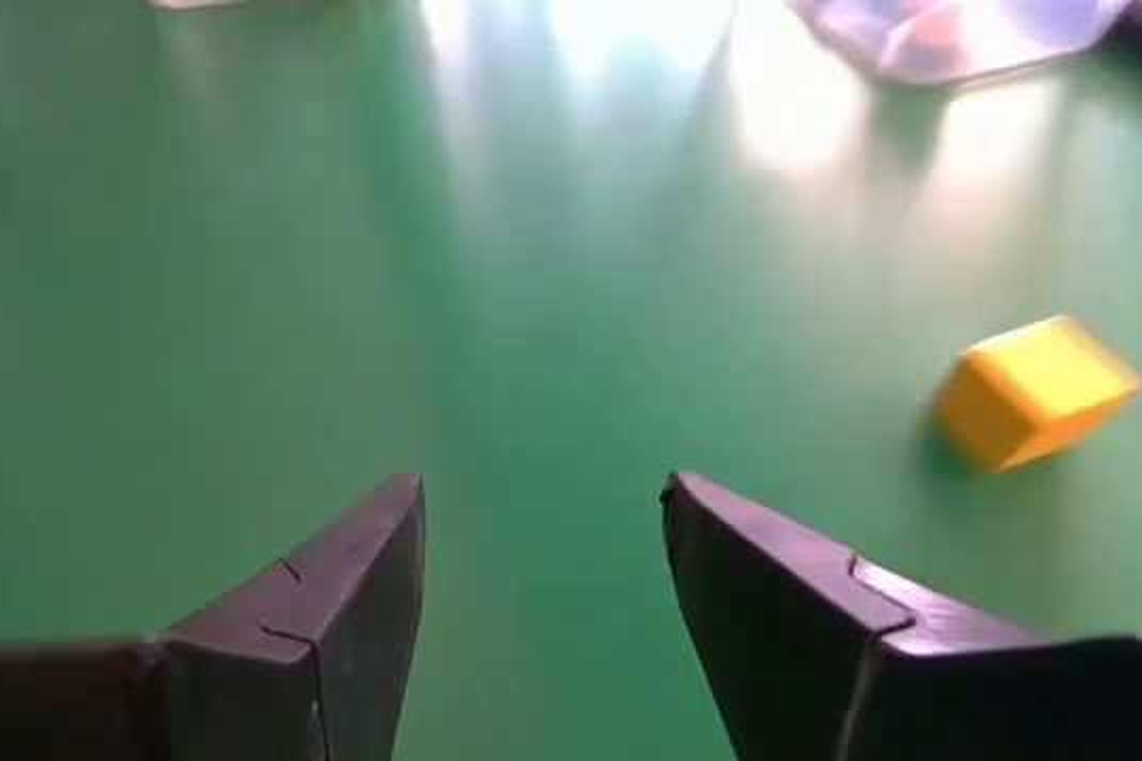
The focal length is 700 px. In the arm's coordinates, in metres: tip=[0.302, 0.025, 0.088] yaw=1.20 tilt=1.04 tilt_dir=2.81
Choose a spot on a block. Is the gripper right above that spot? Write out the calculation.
Block: at (1039, 392)
Spot straight below the gripper: (553, 681)
Gap right in the picture: about 0.142 m
Gap up in the picture: about 0.068 m
Picture right, in the arm's axes = (cos(yaw), sin(yaw)) = (cos(1.20), sin(1.20)) = (0.362, 0.932)
Picture up, in the arm's axes = (-sin(yaw), cos(yaw)) = (-0.932, 0.362)
Move = gap right * picture right + gap up * picture up = 0.142 * (0.362, 0.932) + 0.068 * (-0.932, 0.362) = (-0.012, 0.157) m
Target = tip + move = (0.302, 0.025) + (-0.012, 0.157) = (0.290, 0.182) m
Distance to move = sqrt((-0.012)^2 + 0.157^2) = 0.157 m
Lined up (within 0.02 m)? 0.157 >= 0.02, so no
